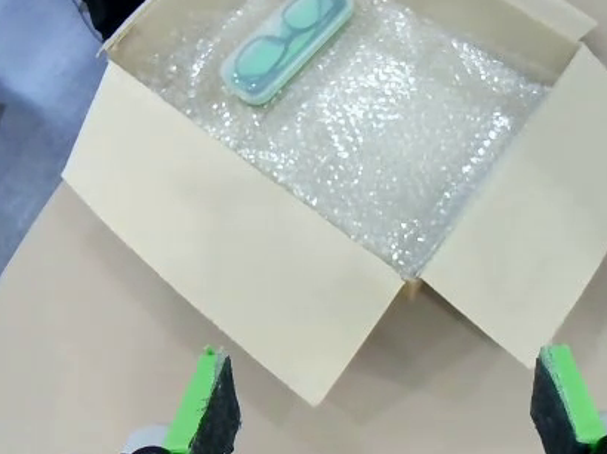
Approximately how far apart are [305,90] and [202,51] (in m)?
0.127

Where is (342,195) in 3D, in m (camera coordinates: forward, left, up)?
(0.486, -0.035, 0.028)

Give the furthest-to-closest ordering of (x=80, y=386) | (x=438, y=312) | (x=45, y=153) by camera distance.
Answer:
(x=45, y=153) > (x=80, y=386) > (x=438, y=312)

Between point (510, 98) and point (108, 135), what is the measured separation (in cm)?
38.4

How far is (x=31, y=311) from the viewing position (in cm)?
53.4

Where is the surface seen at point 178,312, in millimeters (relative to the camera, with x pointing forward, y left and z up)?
(502, 121, -82)

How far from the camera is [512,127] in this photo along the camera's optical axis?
0.468 metres

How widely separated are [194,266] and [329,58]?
0.253m

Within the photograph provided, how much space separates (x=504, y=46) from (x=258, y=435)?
1.418 ft

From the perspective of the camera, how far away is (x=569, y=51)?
0.412m

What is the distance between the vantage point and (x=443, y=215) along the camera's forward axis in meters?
0.463

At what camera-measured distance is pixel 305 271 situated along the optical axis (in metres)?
0.399

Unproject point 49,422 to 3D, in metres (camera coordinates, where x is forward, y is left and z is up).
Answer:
(0.498, 0.271, -0.204)

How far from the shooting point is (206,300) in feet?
1.447

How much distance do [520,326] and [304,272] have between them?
6.58 inches

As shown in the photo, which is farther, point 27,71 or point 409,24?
point 27,71

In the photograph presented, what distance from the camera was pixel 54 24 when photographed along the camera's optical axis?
186.5 centimetres

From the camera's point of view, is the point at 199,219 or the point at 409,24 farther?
the point at 409,24

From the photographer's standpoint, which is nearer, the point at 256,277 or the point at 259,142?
the point at 256,277

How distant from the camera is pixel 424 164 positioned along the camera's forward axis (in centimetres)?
48.2

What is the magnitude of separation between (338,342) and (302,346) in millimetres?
30

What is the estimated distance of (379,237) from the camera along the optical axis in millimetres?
469

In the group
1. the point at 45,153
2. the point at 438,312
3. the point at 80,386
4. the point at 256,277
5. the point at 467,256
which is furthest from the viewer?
the point at 45,153
